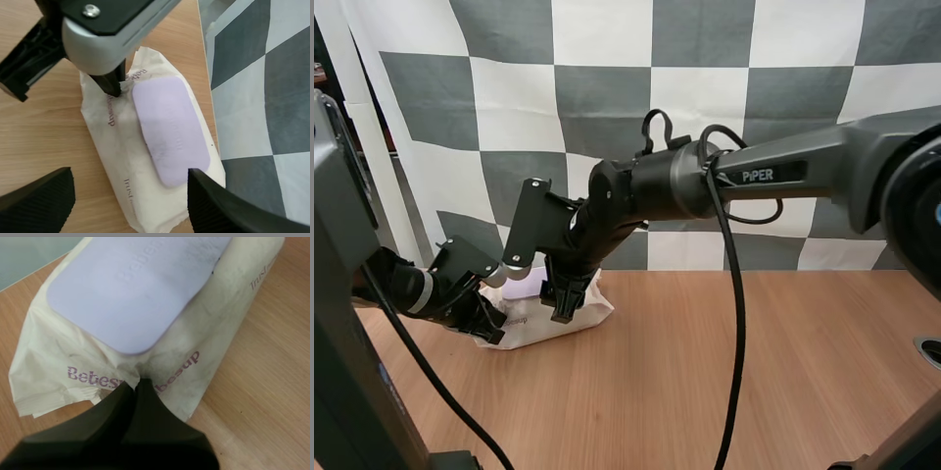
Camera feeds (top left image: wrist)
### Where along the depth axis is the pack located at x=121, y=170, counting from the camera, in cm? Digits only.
20.2

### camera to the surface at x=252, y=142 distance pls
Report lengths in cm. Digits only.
29.5

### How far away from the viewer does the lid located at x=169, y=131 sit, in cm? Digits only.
20.7

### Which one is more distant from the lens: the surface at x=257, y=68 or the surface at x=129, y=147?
surface at x=257, y=68

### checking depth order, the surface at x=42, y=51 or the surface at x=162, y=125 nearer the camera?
surface at x=42, y=51

